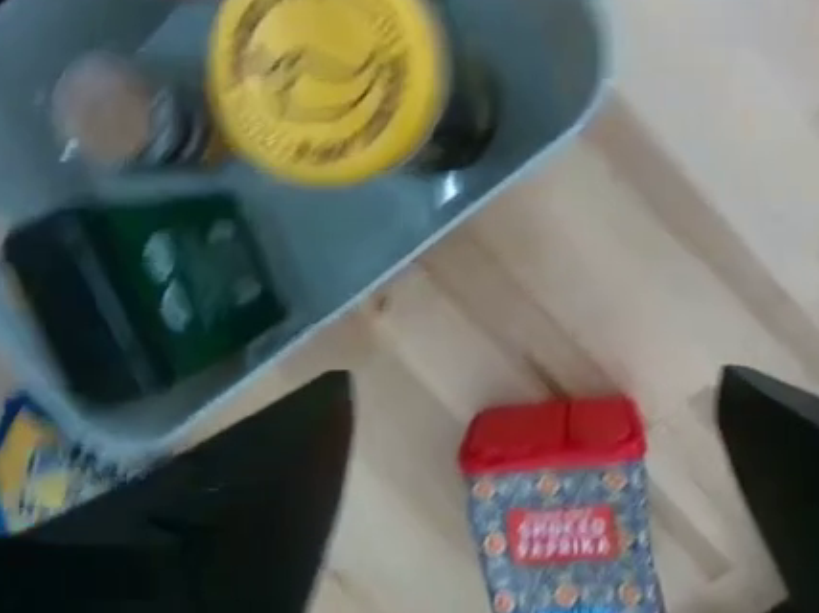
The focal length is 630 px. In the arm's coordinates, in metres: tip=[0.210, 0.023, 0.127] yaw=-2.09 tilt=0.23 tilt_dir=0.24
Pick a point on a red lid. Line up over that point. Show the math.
Red lid: pixel (582, 433)
Going straight down, the gripper lands at: (572, 274)
Gap right in the picture ≈ 0.005 m
Gap up in the picture ≈ -0.050 m
Picture right, in the arm's axes = (cos(yaw), sin(yaw)) = (cos(-2.09), sin(-2.09)) = (-0.496, -0.868)
Picture up, in the arm's axes = (-sin(yaw), cos(yaw)) = (0.868, -0.496)
Move = gap right * picture right + gap up * picture up = 0.005 * (-0.496, -0.868) + (-0.050) * (0.868, -0.496) = (-0.046, 0.020) m
New position = tip + move = (0.210, 0.023) + (-0.046, 0.020) = (0.164, 0.043) m
Length of the move = sqrt((-0.046)^2 + 0.020^2) = 0.050 m
Lined up before the move (within 0.02 m)? 0.050 >= 0.02, so no
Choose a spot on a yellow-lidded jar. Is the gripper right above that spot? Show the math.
Yellow-lidded jar: pixel (330, 60)
Going straight down, the gripper lands at: (572, 274)
Gap right in the picture ≈ -0.048 m
Gap up in the picture ≈ 0.061 m
Picture right, in the arm's axes = (cos(yaw), sin(yaw)) = (cos(-2.09), sin(-2.09)) = (-0.496, -0.868)
Picture up, in the arm's axes = (-sin(yaw), cos(yaw)) = (0.868, -0.496)
Move = gap right * picture right + gap up * picture up = -0.048 * (-0.496, -0.868) + 0.061 * (0.868, -0.496) = (0.077, 0.011) m
New position = tip + move = (0.210, 0.023) + (0.077, 0.011) = (0.287, 0.034) m
Length of the move = sqrt(0.077^2 + 0.011^2) = 0.078 m
Lined up (within 0.02 m)? 0.078 >= 0.02, so no
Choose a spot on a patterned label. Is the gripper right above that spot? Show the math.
Patterned label: pixel (561, 537)
Going straight down, the gripper lands at: (572, 274)
Gap right in the picture ≈ -0.001 m
Gap up in the picture ≈ -0.086 m
Picture right, in the arm's axes = (cos(yaw), sin(yaw)) = (cos(-2.09), sin(-2.09)) = (-0.496, -0.868)
Picture up, in the arm's axes = (-sin(yaw), cos(yaw)) = (0.868, -0.496)
Move = gap right * picture right + gap up * picture up = -0.001 * (-0.496, -0.868) + (-0.086) * (0.868, -0.496) = (-0.074, 0.044) m
New position = tip + move = (0.210, 0.023) + (-0.074, 0.044) = (0.136, 0.067) m
Length of the move = sqrt((-0.074)^2 + 0.044^2) = 0.086 m
Lined up (within 0.02 m)? 0.086 >= 0.02, so no
